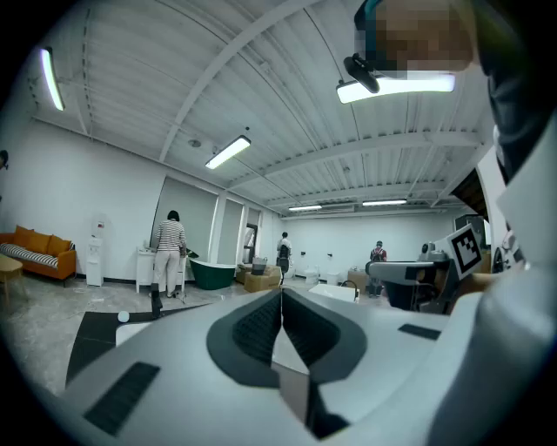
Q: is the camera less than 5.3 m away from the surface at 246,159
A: Yes
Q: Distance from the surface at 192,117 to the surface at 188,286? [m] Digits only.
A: 3.4
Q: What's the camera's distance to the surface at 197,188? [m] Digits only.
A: 3.2
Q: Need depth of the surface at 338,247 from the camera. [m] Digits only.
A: 4.5
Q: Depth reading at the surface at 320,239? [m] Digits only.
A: 5.0
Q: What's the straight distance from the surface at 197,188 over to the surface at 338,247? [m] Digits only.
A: 5.0
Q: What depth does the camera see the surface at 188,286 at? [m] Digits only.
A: 2.6
